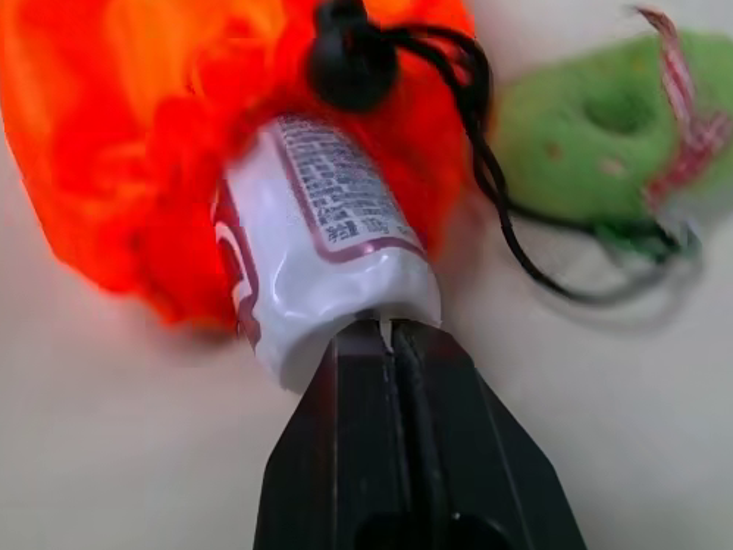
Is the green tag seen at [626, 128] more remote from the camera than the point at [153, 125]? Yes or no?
yes
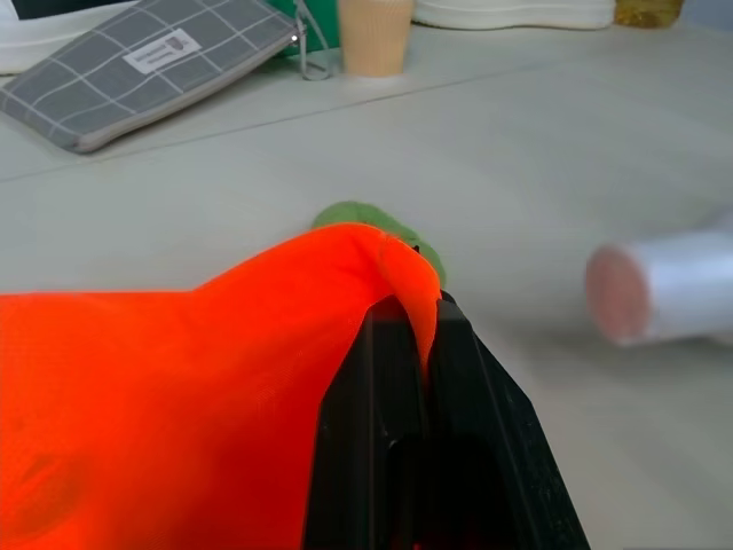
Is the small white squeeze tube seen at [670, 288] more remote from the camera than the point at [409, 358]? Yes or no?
yes
